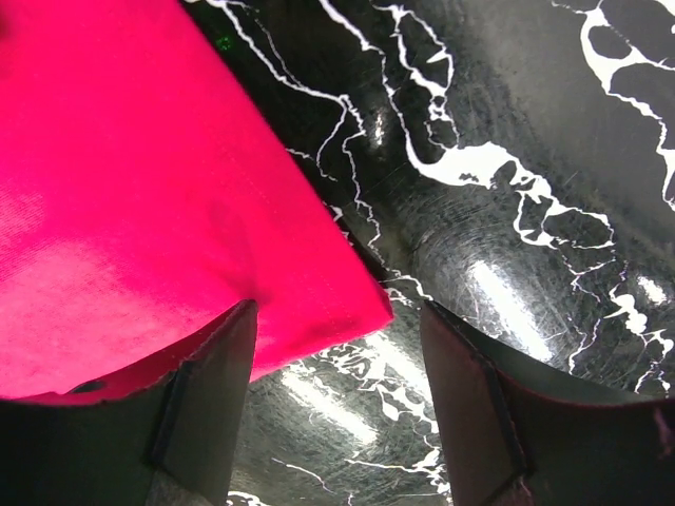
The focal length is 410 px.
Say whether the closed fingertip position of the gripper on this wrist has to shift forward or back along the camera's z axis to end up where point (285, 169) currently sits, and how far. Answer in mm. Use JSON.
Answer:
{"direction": "back", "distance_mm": 24}

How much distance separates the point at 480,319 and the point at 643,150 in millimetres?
82

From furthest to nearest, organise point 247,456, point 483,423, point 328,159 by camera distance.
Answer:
point 247,456 → point 328,159 → point 483,423

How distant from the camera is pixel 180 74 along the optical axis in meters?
0.108

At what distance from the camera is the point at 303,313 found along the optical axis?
0.513ft

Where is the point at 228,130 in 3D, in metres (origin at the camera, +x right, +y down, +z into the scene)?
(-0.032, -0.036, 0.117)

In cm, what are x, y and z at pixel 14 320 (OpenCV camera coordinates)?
(-12.3, 2.4, 15.3)

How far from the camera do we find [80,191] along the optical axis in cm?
12.5

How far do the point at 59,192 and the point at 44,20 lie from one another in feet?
0.158

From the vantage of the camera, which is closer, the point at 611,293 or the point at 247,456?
the point at 611,293

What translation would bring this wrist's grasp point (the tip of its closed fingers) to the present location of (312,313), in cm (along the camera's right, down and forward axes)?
(-0.9, 0.2, 0.7)

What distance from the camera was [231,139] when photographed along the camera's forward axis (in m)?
0.119

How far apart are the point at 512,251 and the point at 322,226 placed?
0.071 m

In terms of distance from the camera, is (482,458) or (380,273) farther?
(380,273)

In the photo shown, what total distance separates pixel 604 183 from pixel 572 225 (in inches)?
0.67

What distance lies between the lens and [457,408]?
107 millimetres

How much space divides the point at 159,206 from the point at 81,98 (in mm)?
36

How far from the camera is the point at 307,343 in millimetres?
163

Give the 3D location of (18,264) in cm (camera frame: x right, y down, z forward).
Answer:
(-11.0, 0.2, 13.9)

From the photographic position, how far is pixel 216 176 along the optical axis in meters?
0.125

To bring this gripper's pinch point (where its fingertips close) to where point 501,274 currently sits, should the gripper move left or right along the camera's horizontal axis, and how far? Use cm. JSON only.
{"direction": "right", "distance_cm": 6.3}

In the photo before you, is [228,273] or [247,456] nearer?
[228,273]

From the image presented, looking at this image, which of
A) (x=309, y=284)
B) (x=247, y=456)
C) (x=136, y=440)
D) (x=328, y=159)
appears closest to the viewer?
(x=136, y=440)

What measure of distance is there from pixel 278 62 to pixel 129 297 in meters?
0.099

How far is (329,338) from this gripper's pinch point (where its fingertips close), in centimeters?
1.7

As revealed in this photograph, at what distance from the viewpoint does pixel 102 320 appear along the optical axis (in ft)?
0.511

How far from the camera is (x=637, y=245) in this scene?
0.501ft
